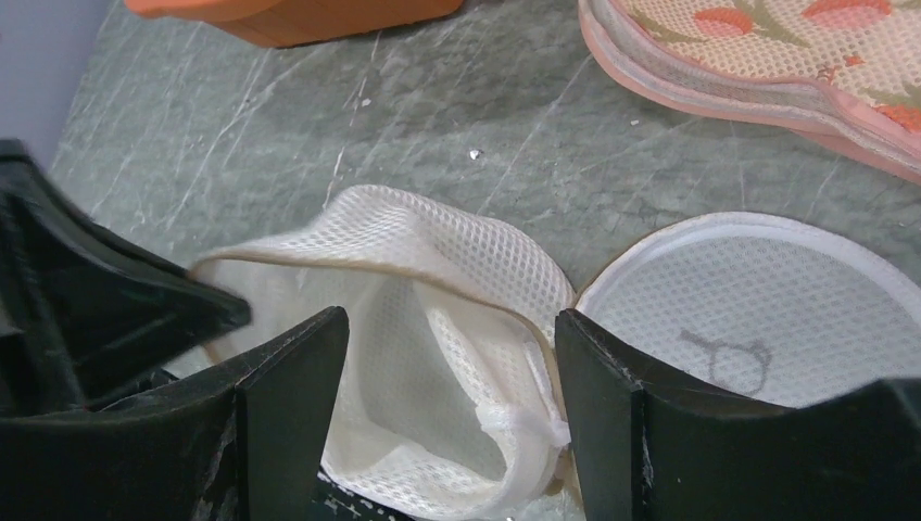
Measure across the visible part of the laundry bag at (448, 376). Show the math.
Actual size ≈ 15.5 cm
Edges: (304, 229), (551, 480)
Apparent size = sqrt((551 - 304)^2 + (480 - 229)^2) = 352 px
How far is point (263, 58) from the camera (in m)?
0.43
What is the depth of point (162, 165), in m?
0.48
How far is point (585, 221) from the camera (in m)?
0.26
